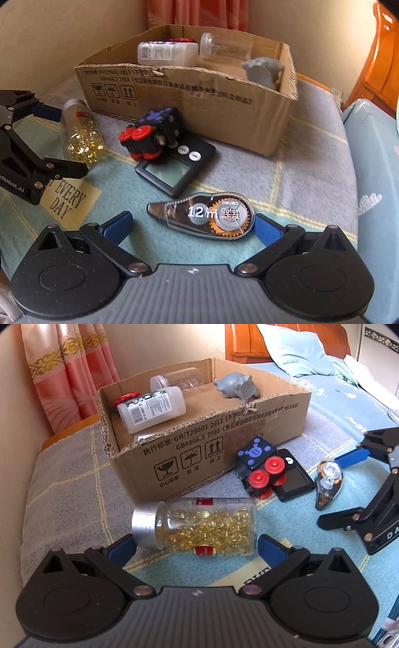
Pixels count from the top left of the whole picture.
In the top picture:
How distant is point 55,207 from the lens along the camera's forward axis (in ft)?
0.494

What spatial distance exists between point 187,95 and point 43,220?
0.195 m

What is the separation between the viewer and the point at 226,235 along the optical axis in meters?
0.136

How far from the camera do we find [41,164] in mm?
112

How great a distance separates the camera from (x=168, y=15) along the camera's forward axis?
0.406 m

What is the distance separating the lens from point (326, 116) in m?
0.246

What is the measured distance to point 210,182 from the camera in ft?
0.566

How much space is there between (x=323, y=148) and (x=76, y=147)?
0.973ft

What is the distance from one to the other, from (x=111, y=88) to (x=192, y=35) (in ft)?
0.800

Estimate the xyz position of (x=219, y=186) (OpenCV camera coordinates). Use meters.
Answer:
(0.024, 0.015, 0.170)

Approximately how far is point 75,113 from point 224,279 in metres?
0.210

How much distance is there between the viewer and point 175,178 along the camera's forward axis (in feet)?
0.544

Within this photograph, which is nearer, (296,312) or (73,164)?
(296,312)

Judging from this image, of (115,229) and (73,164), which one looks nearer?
(115,229)

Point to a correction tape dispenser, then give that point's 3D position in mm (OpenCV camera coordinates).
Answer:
(206, 214), at (10, 34, 142)

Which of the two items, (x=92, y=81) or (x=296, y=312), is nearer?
(x=296, y=312)

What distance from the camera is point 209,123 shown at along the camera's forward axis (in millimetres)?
178

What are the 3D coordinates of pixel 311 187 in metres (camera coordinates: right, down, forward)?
(0.127, 0.019, 0.170)
